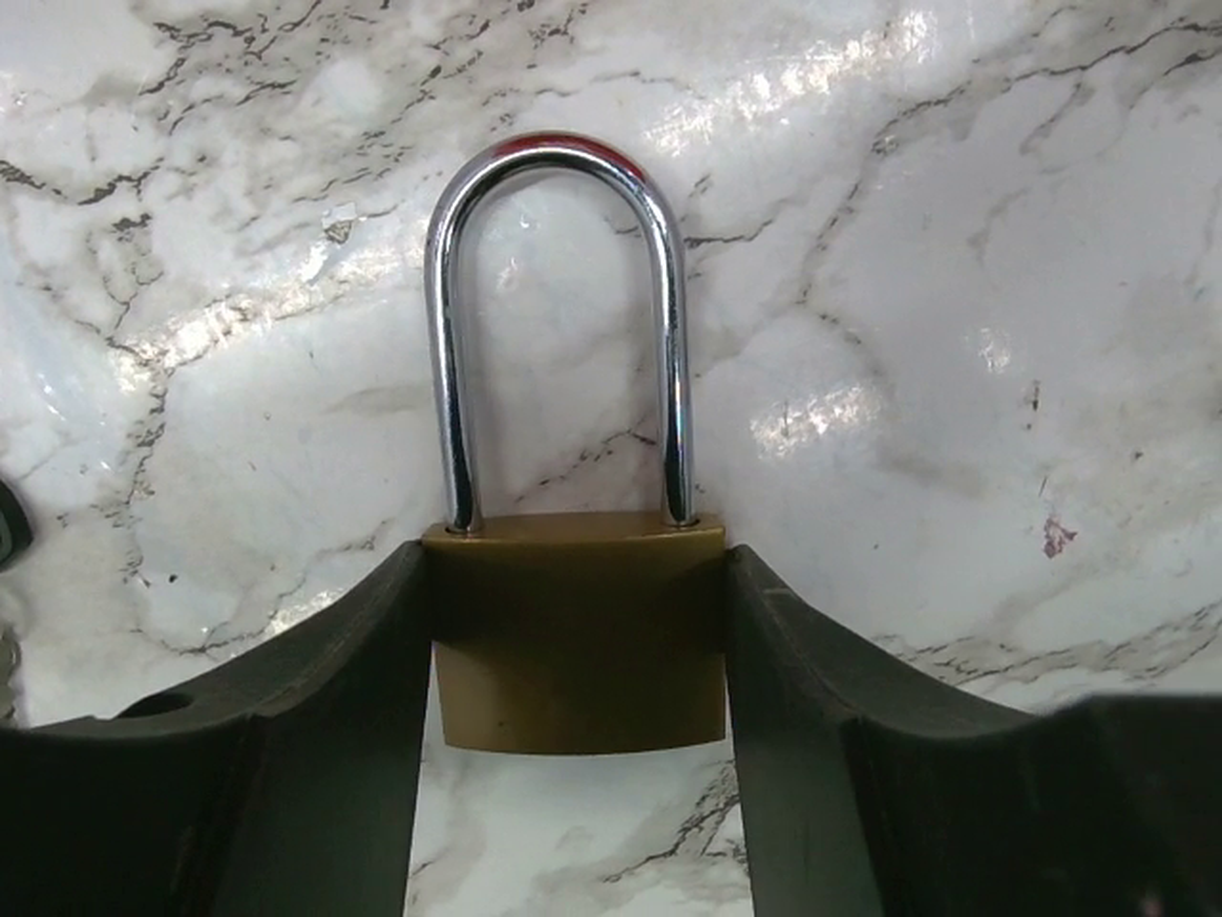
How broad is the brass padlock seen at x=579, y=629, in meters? 0.048
